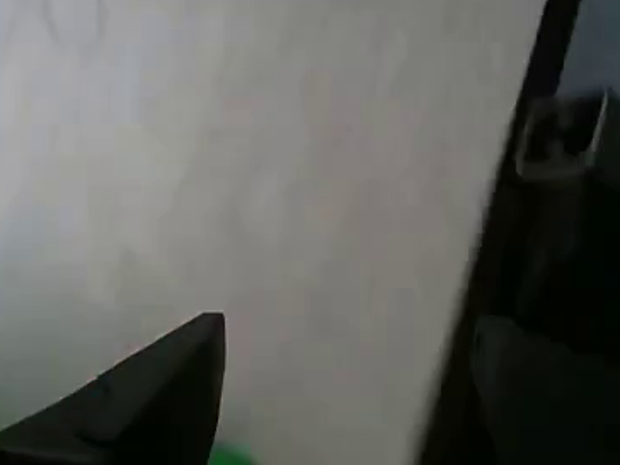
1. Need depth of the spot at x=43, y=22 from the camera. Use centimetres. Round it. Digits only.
20
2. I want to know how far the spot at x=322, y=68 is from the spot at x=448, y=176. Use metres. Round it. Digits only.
0.09
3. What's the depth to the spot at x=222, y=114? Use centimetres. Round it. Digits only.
23
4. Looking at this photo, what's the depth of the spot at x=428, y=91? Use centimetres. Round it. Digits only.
29
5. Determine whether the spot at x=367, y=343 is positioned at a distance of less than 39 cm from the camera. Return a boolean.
true
